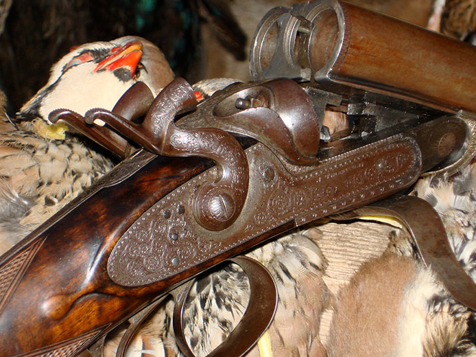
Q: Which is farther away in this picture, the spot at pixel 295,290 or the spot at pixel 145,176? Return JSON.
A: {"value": "spot at pixel 295,290"}
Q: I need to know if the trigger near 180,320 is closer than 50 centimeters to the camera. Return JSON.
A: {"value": true}
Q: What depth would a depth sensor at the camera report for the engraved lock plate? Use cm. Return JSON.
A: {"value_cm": 20.7}
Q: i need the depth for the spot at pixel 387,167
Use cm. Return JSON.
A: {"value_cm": 22.5}
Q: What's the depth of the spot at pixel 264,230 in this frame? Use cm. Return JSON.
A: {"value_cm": 20.9}
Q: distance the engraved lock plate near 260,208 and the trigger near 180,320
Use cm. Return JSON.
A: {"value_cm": 5.9}
